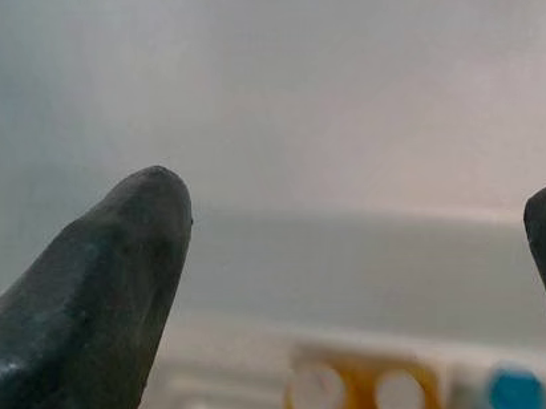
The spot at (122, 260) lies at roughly 7cm from the camera.
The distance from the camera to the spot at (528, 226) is 10cm.
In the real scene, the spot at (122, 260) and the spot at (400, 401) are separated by 28cm, point to point.
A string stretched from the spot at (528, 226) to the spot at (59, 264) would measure 8cm.
